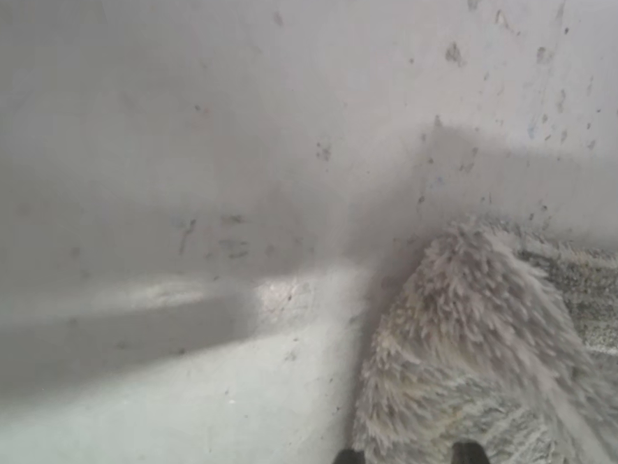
Depth estimate for the spot at (258, 182), please.
Answer: 95mm.
Find the distance between the spot at (464, 451) and the spot at (454, 270).
Answer: 38mm.
How far into the scene is the spot at (454, 270), counting from the camera?
Answer: 111mm.
What's the as-the-crow-flies distance from the spot at (258, 182) to the spot at (390, 29)?
Answer: 40mm.
Could you estimate how far the spot at (260, 363) is from the camera?
Answer: 117mm.
Please report the distance between the lens and the spot at (174, 388).
Answer: 109mm.
how far between the spot at (363, 33) and the spot at (260, 363)
Answer: 74mm.
